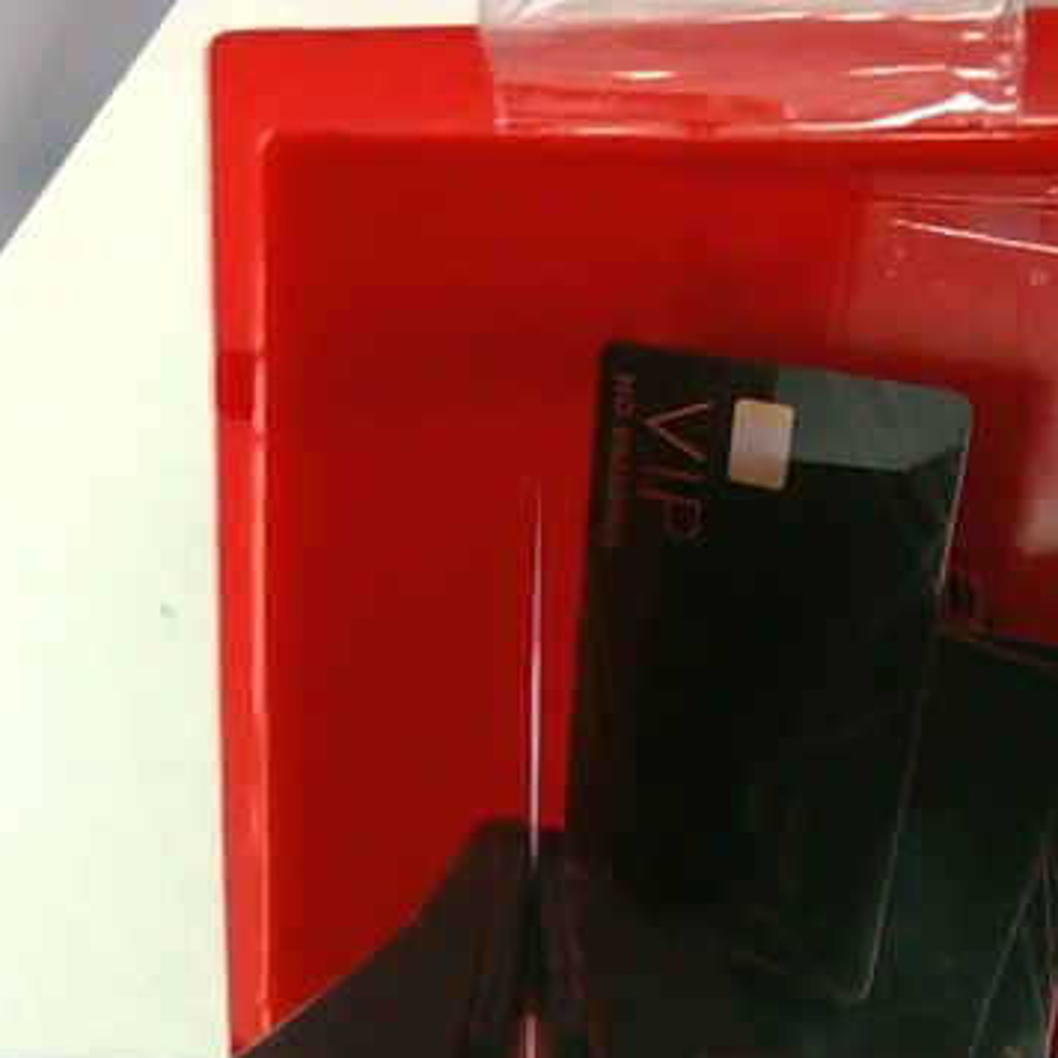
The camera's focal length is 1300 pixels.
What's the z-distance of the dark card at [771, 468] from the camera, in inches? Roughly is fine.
7 inches

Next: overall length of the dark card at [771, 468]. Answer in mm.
81 millimeters

